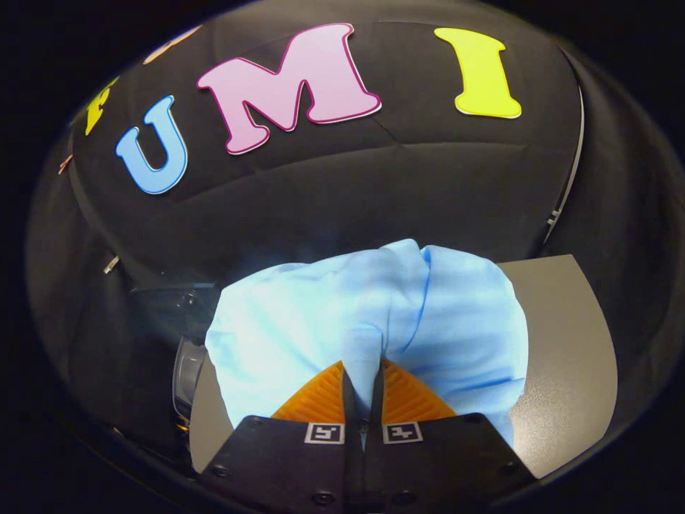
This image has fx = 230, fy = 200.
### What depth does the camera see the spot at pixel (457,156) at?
It's 16.3 in away.

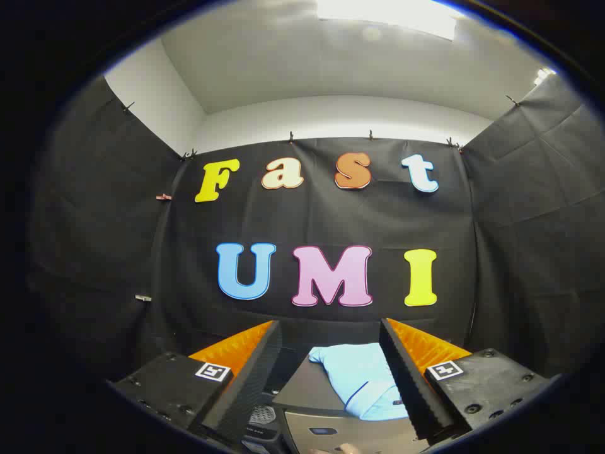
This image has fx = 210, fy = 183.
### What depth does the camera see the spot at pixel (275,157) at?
It's 46.1 in away.

